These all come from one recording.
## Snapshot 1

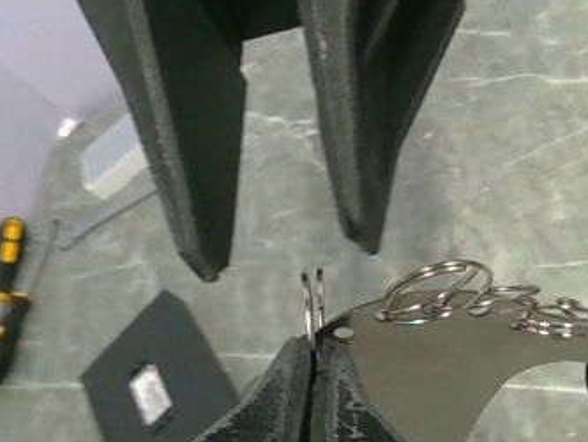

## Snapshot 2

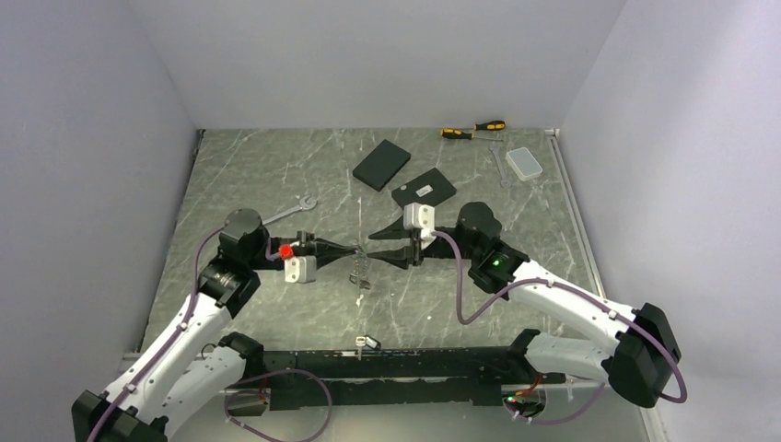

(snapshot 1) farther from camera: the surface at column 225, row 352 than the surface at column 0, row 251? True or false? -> False.
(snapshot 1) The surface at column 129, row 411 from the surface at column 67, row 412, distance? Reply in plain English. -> The 3D distance between the surface at column 129, row 411 and the surface at column 67, row 412 comes to 11.2 cm.
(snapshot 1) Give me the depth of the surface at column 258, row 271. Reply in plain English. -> Relative to the camera, the surface at column 258, row 271 sits at a depth of 59.0 cm.
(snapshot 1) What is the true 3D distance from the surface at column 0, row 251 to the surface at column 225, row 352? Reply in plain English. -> The real-world distance between the surface at column 0, row 251 and the surface at column 225, row 352 is approximately 36.5 cm.
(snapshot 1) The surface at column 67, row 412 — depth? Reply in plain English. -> Relative to the camera, the surface at column 67, row 412 sits at a depth of 63.6 cm.
